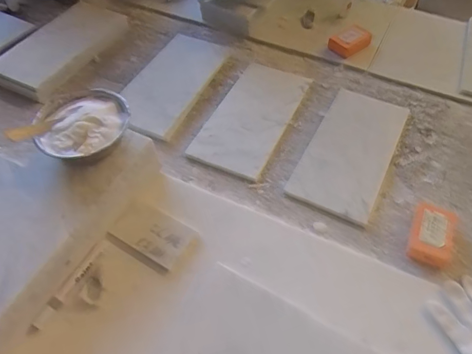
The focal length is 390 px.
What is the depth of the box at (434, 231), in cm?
62.4
